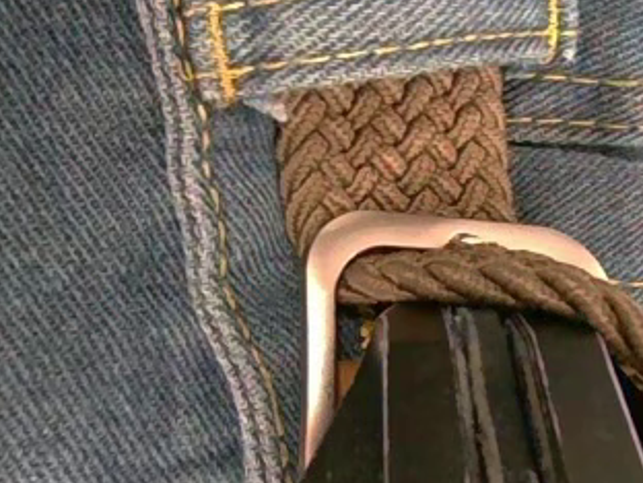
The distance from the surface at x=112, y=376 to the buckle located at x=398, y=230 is 3.6 cm.
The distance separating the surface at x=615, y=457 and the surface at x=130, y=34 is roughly 6.6 cm.
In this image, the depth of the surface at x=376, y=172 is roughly 9.3 cm.
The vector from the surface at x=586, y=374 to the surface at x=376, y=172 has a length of 3.7 cm.
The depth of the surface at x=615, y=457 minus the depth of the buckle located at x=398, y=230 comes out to -2.8 cm.
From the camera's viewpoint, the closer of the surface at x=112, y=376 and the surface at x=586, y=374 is the surface at x=586, y=374.
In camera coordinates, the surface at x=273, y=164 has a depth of 9.6 cm.
